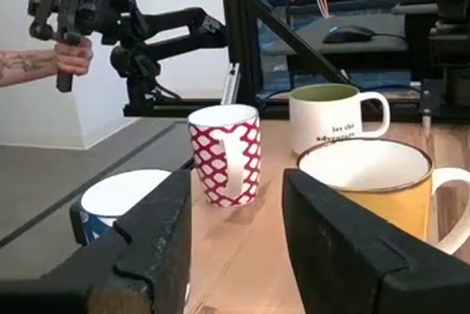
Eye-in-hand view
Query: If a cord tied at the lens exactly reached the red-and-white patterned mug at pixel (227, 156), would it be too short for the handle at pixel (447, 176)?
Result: No
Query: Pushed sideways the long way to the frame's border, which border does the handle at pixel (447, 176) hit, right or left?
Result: Left
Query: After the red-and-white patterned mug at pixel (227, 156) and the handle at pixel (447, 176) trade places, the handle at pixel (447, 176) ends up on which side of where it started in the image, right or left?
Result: Left
